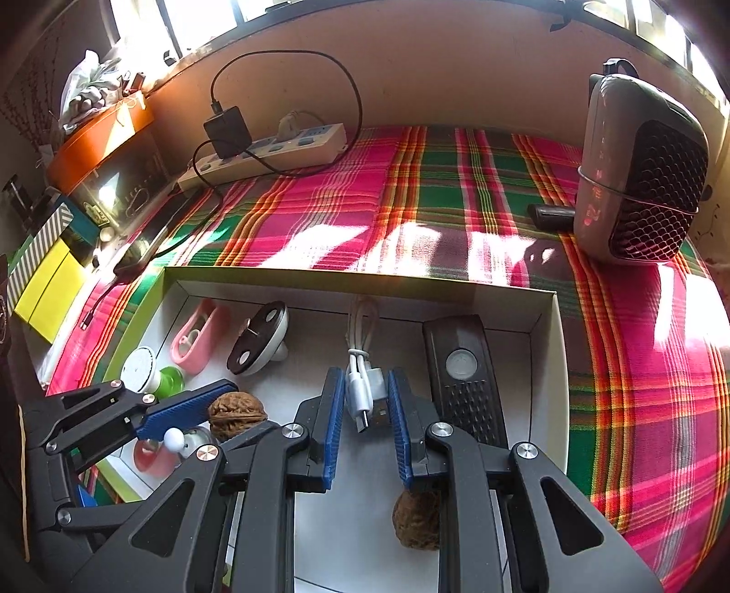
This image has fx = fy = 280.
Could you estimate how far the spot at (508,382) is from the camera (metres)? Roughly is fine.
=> Close to 0.12 m.
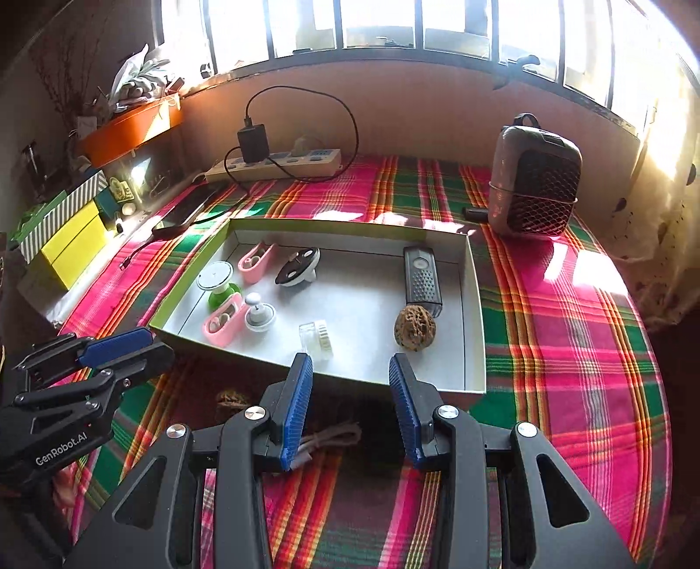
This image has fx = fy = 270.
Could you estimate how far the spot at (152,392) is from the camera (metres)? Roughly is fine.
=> Close to 0.17 m.
